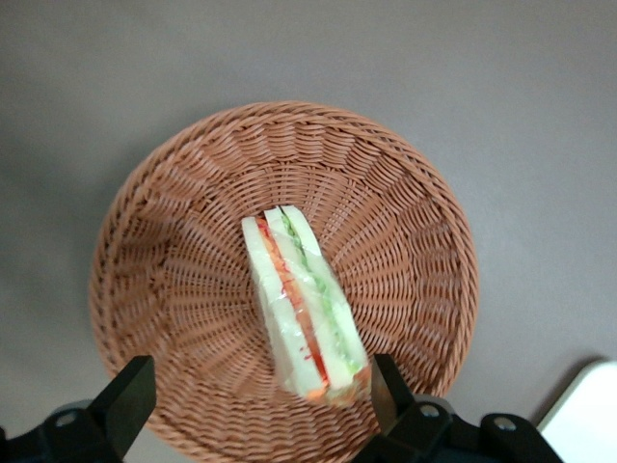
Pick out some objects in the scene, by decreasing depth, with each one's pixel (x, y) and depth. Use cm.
- white plastic object: [581, 426]; 36.6 cm
- brown wicker basket: [171, 280]; 31.3 cm
- wrapped sandwich: [319, 355]; 21.5 cm

